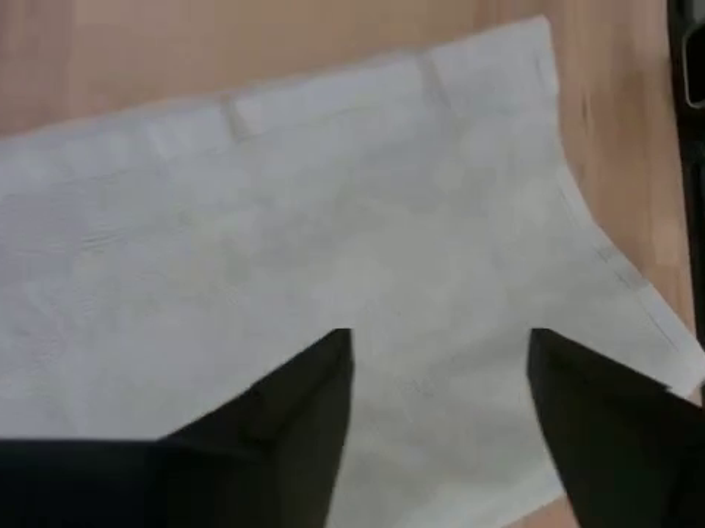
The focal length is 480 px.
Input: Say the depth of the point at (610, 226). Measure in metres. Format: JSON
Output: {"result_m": 0.212}
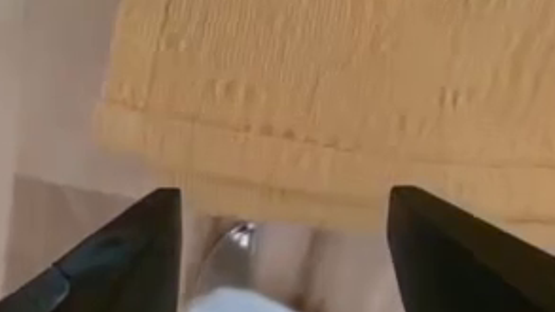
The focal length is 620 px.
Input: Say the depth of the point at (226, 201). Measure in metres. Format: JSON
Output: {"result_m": 0.202}
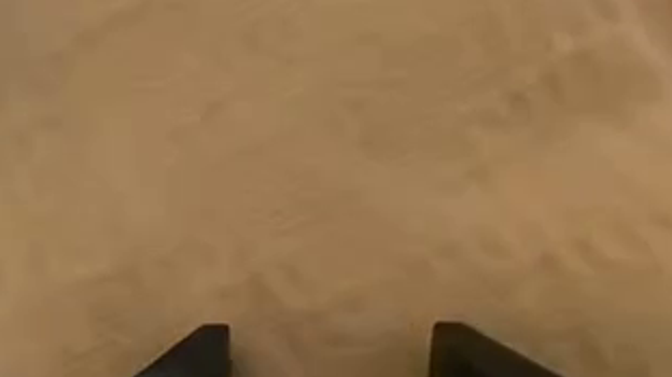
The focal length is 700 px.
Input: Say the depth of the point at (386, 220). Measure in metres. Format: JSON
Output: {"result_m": 0.124}
